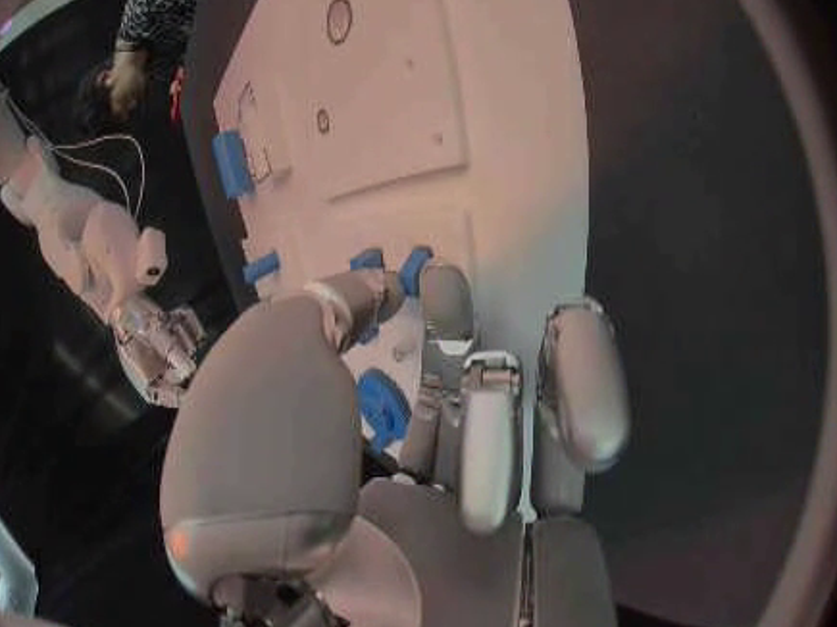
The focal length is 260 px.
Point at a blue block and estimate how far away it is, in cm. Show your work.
Pixel: (228, 147)
Endpoints: (224, 131), (240, 197)
Size in the image = sqrt((240 - 224)^2 + (197 - 131)^2) = 68 px
Actual size: about 6.4 cm
Depth = focal length * actual size / size in the image = 260 * 6.4 / 68 = 24.5 cm
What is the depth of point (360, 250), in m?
0.167
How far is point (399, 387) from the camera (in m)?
0.206
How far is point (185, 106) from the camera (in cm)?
37.7
